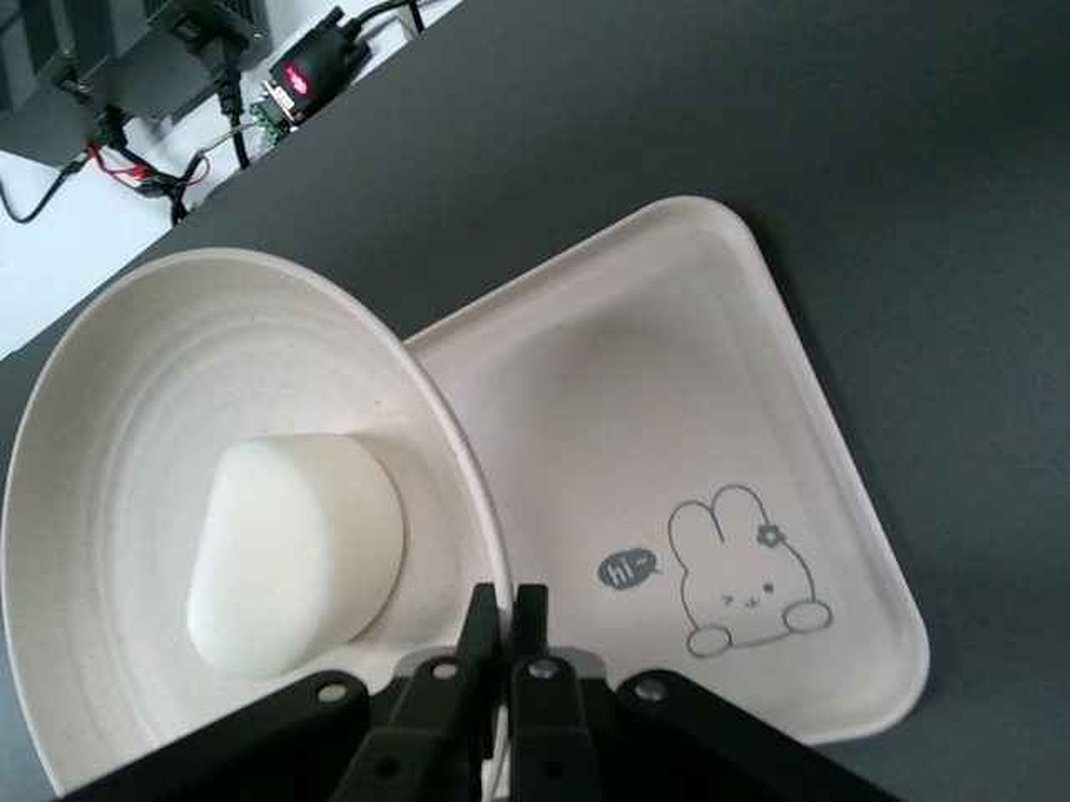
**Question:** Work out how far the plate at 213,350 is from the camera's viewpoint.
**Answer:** ~0.202 metres

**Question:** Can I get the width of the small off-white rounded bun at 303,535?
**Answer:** ~0.056 metres

